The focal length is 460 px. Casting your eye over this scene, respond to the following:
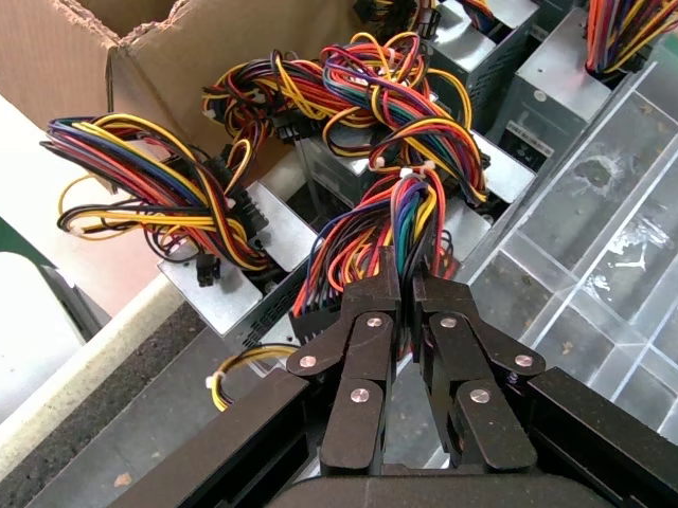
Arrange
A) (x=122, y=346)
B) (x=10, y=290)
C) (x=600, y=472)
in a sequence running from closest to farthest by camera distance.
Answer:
1. (x=600, y=472)
2. (x=122, y=346)
3. (x=10, y=290)

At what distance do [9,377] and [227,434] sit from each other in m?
1.071

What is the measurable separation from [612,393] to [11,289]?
1.083 meters

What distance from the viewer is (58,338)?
3.128 ft

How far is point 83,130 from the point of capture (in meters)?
0.226

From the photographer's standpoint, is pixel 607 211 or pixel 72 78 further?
pixel 607 211

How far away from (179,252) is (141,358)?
0.137m

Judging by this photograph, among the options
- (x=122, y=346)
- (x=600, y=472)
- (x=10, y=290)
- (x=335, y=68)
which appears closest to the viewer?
(x=600, y=472)

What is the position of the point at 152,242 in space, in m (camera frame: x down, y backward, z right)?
(-0.007, -0.286, -0.112)

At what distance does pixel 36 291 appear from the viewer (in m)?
0.978

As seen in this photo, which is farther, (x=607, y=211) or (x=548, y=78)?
(x=607, y=211)

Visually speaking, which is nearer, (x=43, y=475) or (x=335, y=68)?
(x=335, y=68)

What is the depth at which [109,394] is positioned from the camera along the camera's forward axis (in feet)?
1.248

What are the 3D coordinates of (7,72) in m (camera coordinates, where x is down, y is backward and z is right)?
(-0.137, -0.366, -0.249)

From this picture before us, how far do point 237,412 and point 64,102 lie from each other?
0.335m

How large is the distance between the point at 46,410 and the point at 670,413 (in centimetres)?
50.6

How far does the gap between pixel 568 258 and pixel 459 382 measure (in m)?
0.399

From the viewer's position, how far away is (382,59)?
27.2cm

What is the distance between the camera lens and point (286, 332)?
342 millimetres

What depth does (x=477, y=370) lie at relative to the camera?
0.096 metres

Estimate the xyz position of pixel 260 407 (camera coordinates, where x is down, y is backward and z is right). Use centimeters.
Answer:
(3.0, -9.0, -1.5)

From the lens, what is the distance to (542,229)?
445mm

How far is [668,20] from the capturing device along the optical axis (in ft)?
0.880
